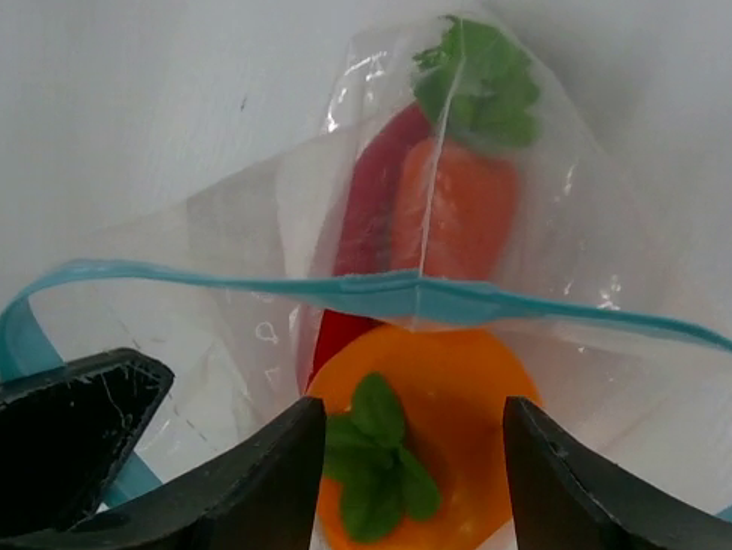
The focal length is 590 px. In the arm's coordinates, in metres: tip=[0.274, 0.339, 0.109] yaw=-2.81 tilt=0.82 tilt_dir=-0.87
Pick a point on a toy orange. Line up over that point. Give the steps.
Toy orange: pixel (443, 375)
Spot straight below the gripper: (412, 407)
Error right in the picture: about 0.007 m
Error up in the picture: about 0.007 m
Picture right, in the arm's axes = (cos(yaw), sin(yaw)) = (cos(-2.81), sin(-2.81)) = (-0.946, -0.326)
Picture up, in the arm's axes = (-sin(yaw), cos(yaw)) = (0.326, -0.946)
Move = error right * picture right + error up * picture up = 0.007 * (-0.946, -0.326) + 0.007 * (0.326, -0.946) = (-0.004, -0.009) m
New position = tip + move = (0.274, 0.339) + (-0.004, -0.009) = (0.270, 0.330) m
Distance to move = sqrt((-0.004)^2 + (-0.009)^2) = 0.010 m
Lined up to begin with (within 0.02 m)? 0.010 < 0.02, so yes
